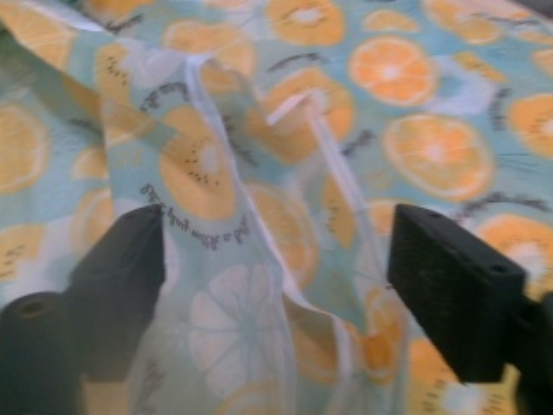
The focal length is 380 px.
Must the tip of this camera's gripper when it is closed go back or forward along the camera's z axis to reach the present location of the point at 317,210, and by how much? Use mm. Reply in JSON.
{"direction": "forward", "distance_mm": 38}

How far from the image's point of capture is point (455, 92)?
7.92 inches

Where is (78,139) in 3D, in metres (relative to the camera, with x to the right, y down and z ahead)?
(-0.089, -0.031, 0.162)

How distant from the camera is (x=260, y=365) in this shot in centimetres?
10.2

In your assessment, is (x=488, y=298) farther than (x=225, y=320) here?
No

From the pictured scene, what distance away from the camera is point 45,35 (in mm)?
144

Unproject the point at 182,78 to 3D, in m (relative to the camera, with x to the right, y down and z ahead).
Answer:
(-0.033, -0.046, 0.130)

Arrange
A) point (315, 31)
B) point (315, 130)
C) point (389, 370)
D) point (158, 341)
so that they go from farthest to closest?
1. point (315, 31)
2. point (315, 130)
3. point (389, 370)
4. point (158, 341)

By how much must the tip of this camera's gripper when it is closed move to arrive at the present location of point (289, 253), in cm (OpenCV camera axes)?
(0.6, 0.8, 2.5)

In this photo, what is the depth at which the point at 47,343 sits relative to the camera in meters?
0.052

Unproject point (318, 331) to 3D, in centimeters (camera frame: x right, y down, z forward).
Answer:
(1.3, 3.7, 11.5)

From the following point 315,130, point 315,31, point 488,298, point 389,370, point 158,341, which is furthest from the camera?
point 315,31

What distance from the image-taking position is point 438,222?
0.307 ft

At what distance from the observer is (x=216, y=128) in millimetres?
132

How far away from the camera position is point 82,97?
0.168 m

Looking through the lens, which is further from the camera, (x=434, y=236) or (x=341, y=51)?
(x=341, y=51)

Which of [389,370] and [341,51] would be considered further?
[341,51]

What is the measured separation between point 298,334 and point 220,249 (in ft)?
0.119

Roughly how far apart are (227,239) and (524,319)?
0.082 m

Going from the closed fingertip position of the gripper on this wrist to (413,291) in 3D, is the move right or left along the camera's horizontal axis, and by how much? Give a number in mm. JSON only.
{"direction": "right", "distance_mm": 34}

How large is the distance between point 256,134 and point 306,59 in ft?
0.219

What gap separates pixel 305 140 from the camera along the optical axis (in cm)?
16.4

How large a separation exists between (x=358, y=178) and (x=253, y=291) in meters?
0.078

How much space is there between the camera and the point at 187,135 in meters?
0.129

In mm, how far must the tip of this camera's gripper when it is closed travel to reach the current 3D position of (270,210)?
36

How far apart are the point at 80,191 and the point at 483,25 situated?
0.803ft

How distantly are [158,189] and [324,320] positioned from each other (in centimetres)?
6.7
